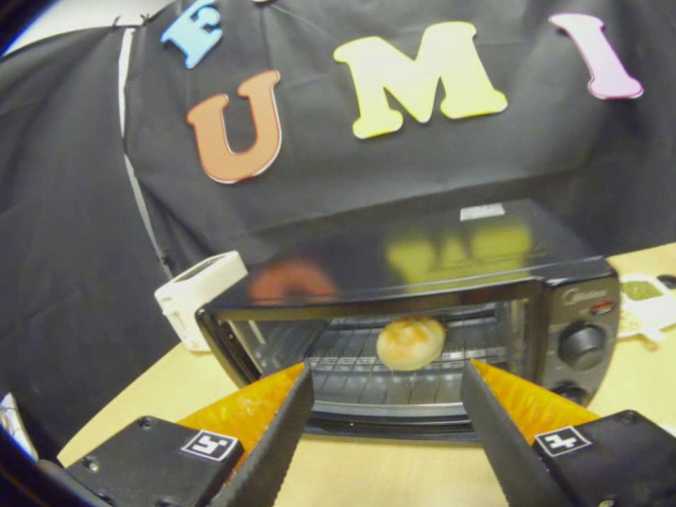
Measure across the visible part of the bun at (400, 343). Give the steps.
Physical span ≈ 7.0 cm
Endpoints: (376, 343), (443, 343)
Span in pixels = 443 − 376 = 67 px
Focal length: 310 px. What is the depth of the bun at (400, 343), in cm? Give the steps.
Distance from the camera = focal length × physical span / span in pixels = 310 × 7.0 / 67 = 32.4 cm
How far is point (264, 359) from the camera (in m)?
0.279
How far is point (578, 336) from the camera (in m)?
0.161
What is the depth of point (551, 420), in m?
0.081
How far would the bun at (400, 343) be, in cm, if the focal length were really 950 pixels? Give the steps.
Distance from the camera = focal length × physical span / span in pixels = 950 × 7.0 / 67 = 99.3 cm
